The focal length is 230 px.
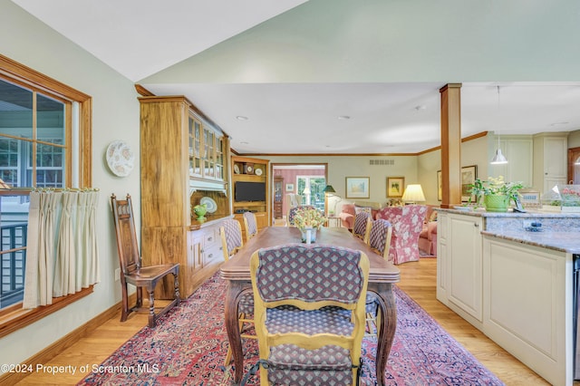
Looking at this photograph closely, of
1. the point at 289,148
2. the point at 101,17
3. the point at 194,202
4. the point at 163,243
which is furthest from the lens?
the point at 289,148

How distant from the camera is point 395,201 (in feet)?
23.4

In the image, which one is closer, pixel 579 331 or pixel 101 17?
pixel 579 331

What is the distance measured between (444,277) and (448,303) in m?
0.28

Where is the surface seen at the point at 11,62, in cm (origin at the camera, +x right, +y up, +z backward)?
(-187, 87, -156)

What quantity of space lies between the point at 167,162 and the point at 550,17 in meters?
4.61

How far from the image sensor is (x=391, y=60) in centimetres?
261

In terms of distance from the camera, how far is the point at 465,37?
2596mm

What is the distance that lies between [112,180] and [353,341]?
8.77ft

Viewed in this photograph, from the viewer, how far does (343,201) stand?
297 inches

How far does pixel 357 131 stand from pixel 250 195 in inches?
131

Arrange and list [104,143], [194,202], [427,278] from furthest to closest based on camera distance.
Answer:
[194,202] > [427,278] > [104,143]

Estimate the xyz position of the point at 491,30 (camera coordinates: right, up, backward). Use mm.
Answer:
(2234, 1802, -2570)

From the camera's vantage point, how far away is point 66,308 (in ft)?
6.35

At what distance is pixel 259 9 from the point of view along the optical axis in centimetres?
243

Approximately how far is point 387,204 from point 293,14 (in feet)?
20.1

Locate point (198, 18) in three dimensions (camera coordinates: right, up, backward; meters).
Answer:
(-0.87, 1.67, -2.23)

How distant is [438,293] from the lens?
9.12ft

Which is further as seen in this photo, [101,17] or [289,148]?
[289,148]

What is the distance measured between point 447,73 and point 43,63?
12.4ft

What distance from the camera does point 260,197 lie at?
6.76 meters

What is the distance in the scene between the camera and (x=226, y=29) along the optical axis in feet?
8.13

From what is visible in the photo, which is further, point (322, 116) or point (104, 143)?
point (322, 116)
